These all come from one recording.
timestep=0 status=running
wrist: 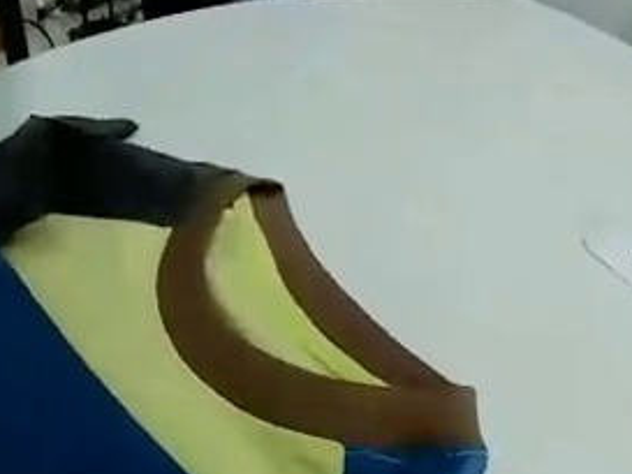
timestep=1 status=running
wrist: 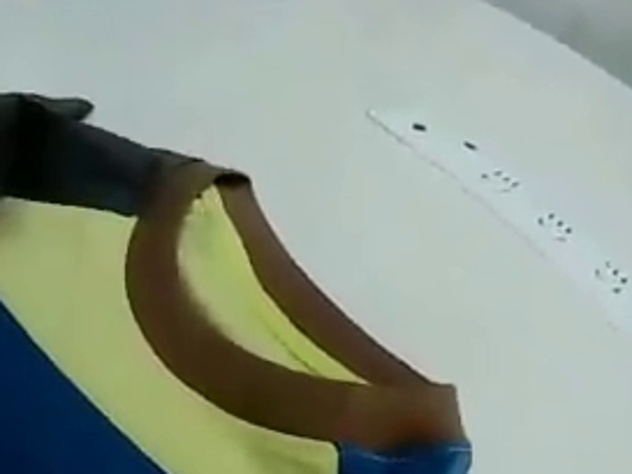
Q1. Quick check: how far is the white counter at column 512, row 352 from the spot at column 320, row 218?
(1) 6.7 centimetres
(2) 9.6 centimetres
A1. 2

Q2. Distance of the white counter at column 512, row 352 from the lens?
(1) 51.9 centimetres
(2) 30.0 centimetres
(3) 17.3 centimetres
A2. 3

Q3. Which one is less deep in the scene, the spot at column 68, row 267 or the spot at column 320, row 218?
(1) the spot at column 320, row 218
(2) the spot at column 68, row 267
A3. 2

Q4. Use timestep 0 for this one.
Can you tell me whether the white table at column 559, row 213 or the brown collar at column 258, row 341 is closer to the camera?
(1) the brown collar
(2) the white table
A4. 1

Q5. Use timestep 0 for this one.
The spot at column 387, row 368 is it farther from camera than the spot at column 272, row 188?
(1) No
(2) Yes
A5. 1

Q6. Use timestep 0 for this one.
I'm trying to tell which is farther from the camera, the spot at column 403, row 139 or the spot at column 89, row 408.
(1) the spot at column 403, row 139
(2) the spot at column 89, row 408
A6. 1

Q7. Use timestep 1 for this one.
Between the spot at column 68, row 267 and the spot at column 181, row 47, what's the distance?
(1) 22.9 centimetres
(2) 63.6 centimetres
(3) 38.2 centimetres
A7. 1

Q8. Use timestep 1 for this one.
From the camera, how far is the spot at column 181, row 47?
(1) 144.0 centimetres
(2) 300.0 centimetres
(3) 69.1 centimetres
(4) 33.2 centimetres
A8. 4

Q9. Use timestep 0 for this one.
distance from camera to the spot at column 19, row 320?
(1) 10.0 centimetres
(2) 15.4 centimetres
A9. 2

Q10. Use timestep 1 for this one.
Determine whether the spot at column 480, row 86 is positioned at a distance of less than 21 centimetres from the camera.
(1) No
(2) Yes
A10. 1

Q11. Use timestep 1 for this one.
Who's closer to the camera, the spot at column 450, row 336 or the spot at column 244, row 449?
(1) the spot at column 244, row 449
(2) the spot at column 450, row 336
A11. 1

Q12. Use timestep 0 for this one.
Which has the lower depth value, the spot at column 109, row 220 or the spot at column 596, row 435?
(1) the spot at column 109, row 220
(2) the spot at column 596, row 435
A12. 2

